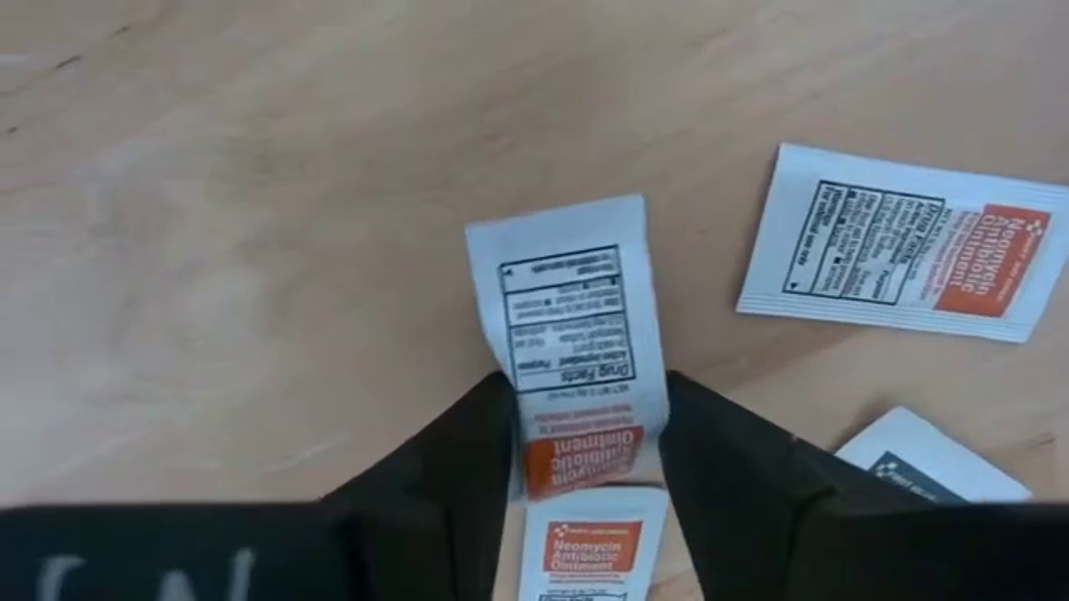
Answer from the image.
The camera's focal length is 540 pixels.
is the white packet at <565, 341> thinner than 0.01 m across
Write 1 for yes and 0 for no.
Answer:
0
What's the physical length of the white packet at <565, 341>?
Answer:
approximately 5.3 cm
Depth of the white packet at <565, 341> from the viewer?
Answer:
approximately 9.6 cm
